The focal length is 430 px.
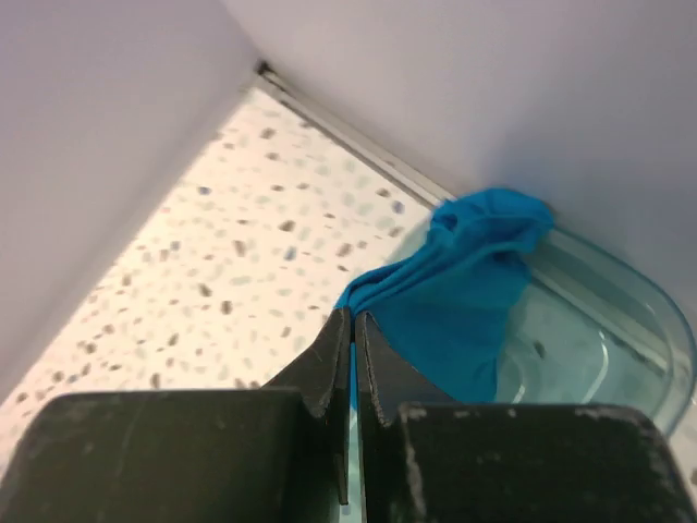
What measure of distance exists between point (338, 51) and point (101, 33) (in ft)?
0.961

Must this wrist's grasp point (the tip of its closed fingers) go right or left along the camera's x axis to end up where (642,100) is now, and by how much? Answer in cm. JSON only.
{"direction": "right", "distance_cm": 13.1}

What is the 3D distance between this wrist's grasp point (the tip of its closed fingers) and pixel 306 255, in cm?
38.8

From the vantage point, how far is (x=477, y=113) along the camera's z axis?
0.312 meters

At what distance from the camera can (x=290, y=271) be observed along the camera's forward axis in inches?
21.00

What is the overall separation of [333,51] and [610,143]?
0.281 m

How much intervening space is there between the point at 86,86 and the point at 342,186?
1.075ft

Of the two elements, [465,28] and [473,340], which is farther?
[473,340]

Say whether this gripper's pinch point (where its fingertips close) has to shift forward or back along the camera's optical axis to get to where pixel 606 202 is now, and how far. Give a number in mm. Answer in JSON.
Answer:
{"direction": "forward", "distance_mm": 137}

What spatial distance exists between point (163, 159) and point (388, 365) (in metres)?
0.642

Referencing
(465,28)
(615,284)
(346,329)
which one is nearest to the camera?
(346,329)

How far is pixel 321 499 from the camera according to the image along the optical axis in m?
0.061

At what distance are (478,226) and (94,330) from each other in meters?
0.572

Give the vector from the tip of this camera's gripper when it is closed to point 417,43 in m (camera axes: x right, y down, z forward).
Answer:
(0.042, -0.171, 0.140)

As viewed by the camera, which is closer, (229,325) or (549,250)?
(549,250)

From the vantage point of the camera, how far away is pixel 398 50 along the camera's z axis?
1.046ft

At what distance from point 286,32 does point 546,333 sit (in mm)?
414

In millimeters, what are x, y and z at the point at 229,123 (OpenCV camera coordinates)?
(-190, -215, 634)

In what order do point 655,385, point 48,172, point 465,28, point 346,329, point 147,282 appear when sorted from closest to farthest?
point 346,329, point 465,28, point 655,385, point 48,172, point 147,282

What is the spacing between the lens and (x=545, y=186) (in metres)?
0.331

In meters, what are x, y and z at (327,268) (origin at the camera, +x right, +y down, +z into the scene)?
(-0.036, 0.000, 0.517)

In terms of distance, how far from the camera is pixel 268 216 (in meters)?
0.566

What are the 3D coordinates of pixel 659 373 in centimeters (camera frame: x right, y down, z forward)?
(26.8, 9.3, 37.5)

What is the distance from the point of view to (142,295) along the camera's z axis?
0.610 meters

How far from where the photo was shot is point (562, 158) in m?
0.280

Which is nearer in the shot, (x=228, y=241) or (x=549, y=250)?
(x=549, y=250)

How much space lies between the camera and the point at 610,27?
0.564 feet
